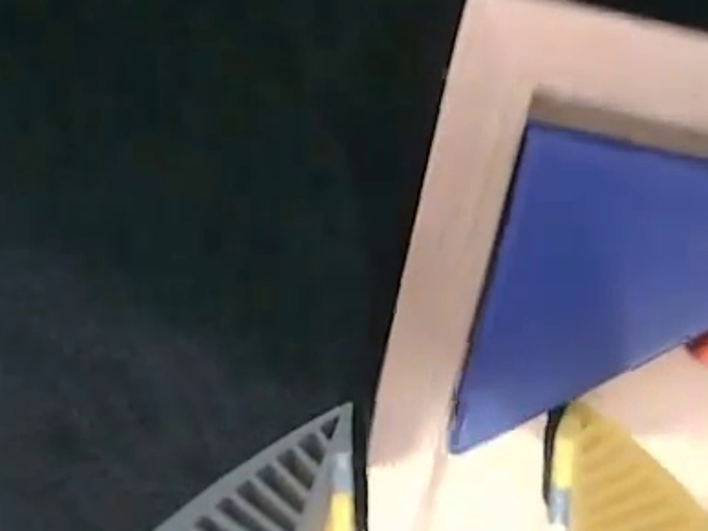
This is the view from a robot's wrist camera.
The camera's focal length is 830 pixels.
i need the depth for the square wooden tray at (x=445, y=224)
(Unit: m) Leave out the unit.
0.110

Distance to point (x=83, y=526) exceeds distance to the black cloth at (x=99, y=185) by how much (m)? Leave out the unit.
0.025

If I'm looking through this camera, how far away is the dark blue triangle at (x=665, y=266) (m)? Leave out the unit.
0.104

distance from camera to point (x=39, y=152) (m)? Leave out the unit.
0.118

